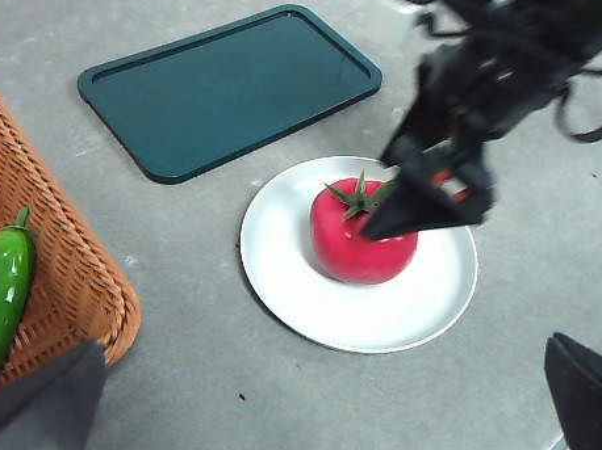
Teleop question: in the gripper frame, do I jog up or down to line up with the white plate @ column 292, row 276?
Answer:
Down.
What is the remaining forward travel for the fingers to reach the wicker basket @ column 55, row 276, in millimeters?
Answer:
About 257 mm.
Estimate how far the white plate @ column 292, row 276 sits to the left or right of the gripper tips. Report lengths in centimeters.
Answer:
Left: 2.9 cm.
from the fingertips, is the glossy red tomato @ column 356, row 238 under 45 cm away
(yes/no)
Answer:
Yes.
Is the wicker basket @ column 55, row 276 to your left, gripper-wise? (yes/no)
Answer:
Yes.
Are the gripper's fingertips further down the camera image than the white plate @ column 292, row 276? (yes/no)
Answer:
Yes.
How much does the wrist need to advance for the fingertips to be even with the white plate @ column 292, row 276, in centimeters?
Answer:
About 30.7 cm.
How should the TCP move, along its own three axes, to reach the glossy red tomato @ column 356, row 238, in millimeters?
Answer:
Right: 20 mm / down: 100 mm / forward: 295 mm.
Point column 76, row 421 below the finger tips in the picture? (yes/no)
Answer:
Yes.
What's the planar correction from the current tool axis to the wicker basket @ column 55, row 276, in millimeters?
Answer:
Left: 184 mm / down: 112 mm.
